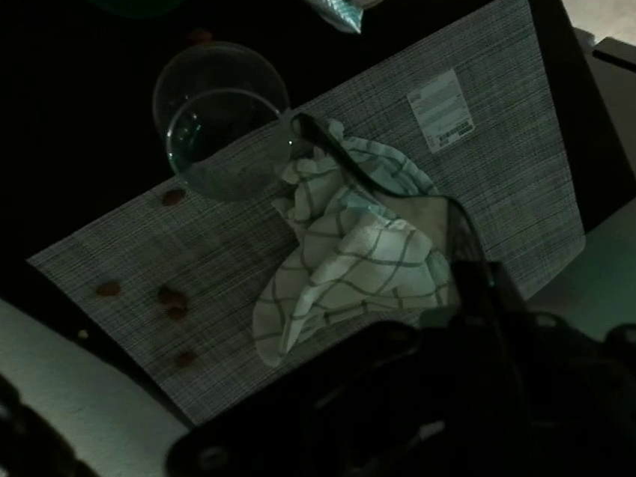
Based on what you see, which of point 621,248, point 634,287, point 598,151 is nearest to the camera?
point 598,151

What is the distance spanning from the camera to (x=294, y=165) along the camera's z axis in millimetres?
435

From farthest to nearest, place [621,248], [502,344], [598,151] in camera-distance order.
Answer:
[621,248]
[598,151]
[502,344]

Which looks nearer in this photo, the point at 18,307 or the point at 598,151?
the point at 18,307

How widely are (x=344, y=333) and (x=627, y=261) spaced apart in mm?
362

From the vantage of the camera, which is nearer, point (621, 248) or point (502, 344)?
point (502, 344)

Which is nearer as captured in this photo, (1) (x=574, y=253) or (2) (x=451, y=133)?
(2) (x=451, y=133)

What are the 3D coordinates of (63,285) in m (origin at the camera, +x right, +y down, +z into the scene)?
(-0.200, 0.037, 0.459)

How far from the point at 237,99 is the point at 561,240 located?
356 mm

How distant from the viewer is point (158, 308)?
487mm

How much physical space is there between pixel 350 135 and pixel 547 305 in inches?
14.60

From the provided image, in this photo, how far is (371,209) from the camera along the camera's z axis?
0.401 metres

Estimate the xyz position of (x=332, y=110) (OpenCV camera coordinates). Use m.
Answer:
(0.012, -0.101, 0.433)

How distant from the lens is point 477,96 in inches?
17.85

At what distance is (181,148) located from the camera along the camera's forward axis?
409mm

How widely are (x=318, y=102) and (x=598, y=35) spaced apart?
1.114 m

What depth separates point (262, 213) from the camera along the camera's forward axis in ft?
1.525

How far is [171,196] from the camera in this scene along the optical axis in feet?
1.439

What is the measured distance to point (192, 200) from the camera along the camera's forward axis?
17.56 inches

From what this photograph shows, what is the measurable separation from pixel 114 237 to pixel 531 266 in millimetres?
398

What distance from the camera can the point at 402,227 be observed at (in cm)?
41.0

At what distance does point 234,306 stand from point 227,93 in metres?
0.193

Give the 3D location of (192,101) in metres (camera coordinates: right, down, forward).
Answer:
(-0.087, -0.096, 0.396)
